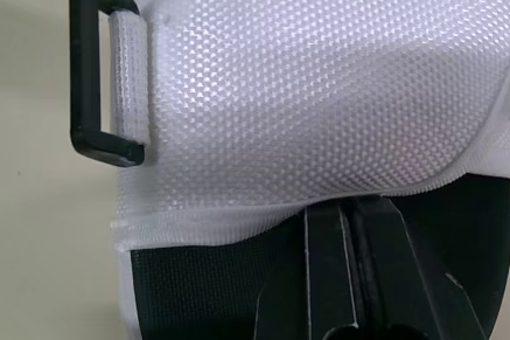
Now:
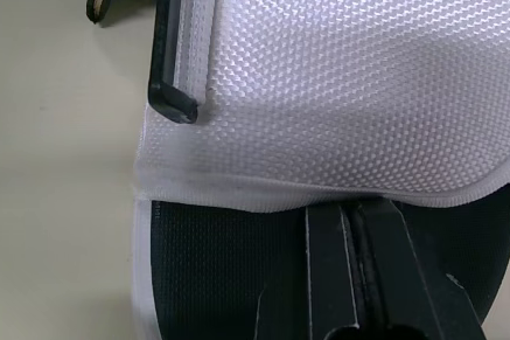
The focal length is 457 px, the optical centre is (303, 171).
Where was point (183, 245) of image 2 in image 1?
[163, 282]
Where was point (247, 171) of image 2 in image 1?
[210, 200]
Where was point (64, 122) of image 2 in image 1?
[42, 178]
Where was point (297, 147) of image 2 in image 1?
[253, 170]
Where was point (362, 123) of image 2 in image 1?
[314, 136]
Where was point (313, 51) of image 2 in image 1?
[254, 75]
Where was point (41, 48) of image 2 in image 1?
[14, 112]
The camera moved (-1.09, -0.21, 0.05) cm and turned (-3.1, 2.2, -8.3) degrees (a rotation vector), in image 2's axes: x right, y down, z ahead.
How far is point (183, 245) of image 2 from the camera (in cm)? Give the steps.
In image 1: (163, 282)
Lens distortion: small
Corrected for the turn = (163, 282) rotated by (3.1, -2.2, 8.3) degrees = (132, 235)
Parallax in x = 132 − 183 = -51 px
Pixels from centre = 132 − 303 = -171 px
Depth = (focal length × move right − pixels from centre × move ahead) ÷ parallax = (457 × (-1.09) − (-171) × 0.05) ÷ (-51) = (-498.13 − (-8.55)) ÷ (-51) = -489.58 ÷ (-51) = 9.6 cm
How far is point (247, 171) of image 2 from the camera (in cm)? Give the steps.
In image 1: (210, 200)
Lens distortion: small
Corrected for the turn = (210, 200) rotated by (3.1, -2.2, 8.3) degrees = (190, 160)
Parallax in x = 190 − 247 = -57 px
Pixels from centre = 190 − 303 = -113 px
Depth = (focal length × move right − pixels from centre × move ahead) ÷ parallax = (457 × (-1.09) − (-113) × 0.05) ÷ (-57) = (-498.13 − (-5.65)) ÷ (-57) = -492.48 ÷ (-57) = 8.6 cm
